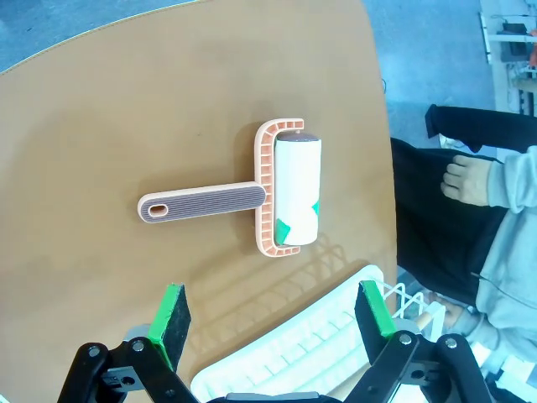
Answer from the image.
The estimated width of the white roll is 4.0 cm.
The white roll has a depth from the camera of 25.0 cm.
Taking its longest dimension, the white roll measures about 10.3 cm.
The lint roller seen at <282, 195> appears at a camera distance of 26.7 cm.
